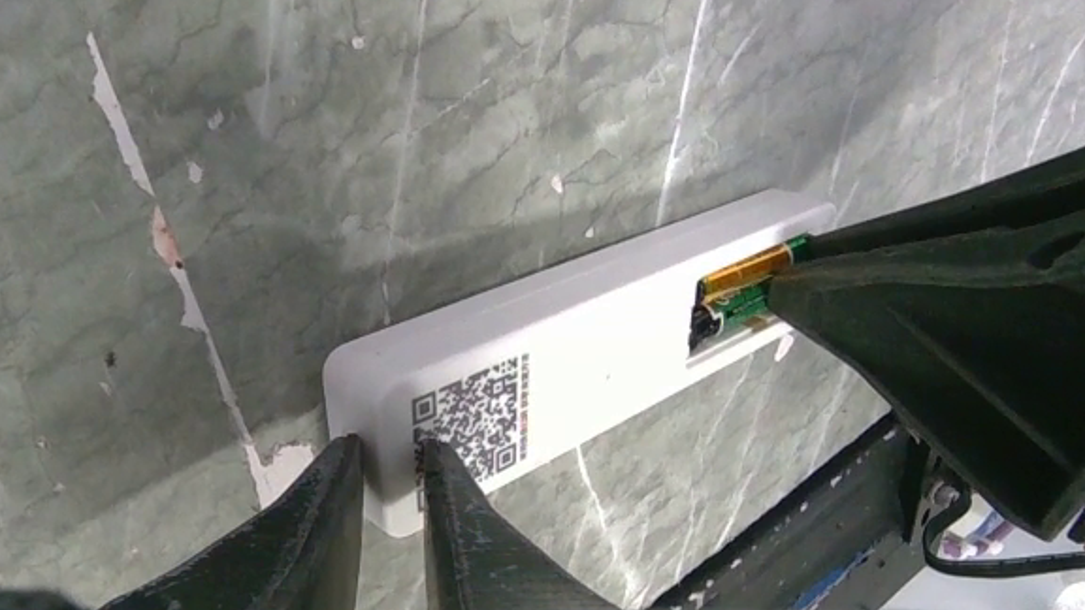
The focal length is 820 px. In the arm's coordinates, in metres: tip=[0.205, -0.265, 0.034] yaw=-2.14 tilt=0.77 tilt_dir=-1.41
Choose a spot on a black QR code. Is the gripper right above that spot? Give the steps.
Black QR code: at (471, 413)
Where the gripper would land: (329, 408)
Error right in the image ≈ 0.016 m
Error up in the image ≈ 0.005 m
Image right, in the arm's axes = (cos(yaw), sin(yaw)) = (cos(-2.14), sin(-2.14)) = (-0.539, -0.842)
Image up, in the arm's axes = (-sin(yaw), cos(yaw)) = (0.842, -0.539)
Move = error right * image right + error up * image up = 0.016 * (-0.539, -0.842) + 0.005 * (0.842, -0.539) = (-0.004, -0.016) m
Target = tip + move = (0.205, -0.265) + (-0.004, -0.016) = (0.201, -0.281) m
Length of the move = sqrt((-0.004)^2 + (-0.016)^2) = 0.016 m
Lined up (within 0.02 m)? 0.016 < 0.02, so yes
